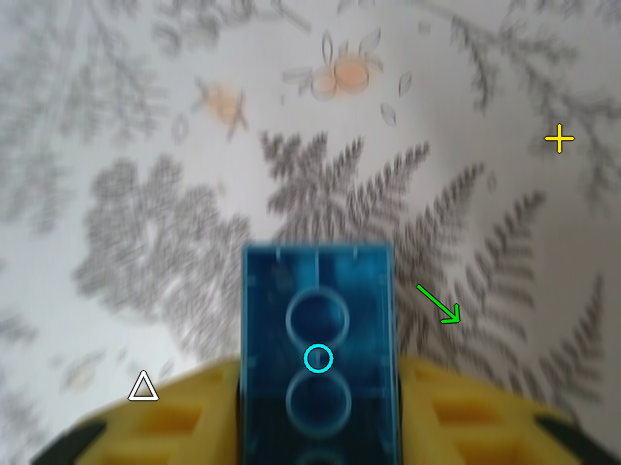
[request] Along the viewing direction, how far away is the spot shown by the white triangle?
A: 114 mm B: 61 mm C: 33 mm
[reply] A
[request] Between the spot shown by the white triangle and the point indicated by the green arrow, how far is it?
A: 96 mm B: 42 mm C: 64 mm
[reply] A
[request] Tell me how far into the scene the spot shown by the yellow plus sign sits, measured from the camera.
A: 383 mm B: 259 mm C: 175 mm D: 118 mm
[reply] D
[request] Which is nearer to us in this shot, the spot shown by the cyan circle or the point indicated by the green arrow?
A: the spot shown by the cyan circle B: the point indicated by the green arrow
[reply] A
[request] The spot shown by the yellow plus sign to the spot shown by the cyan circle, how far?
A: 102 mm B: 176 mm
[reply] A
